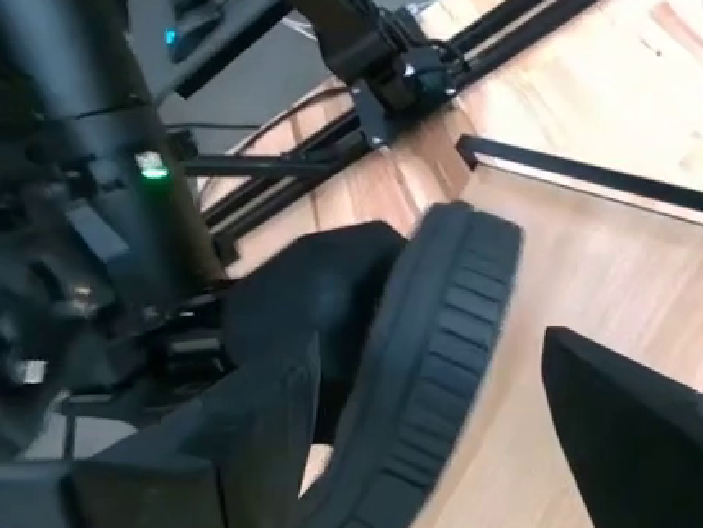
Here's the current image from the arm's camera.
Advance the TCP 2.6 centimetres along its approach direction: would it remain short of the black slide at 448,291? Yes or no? no
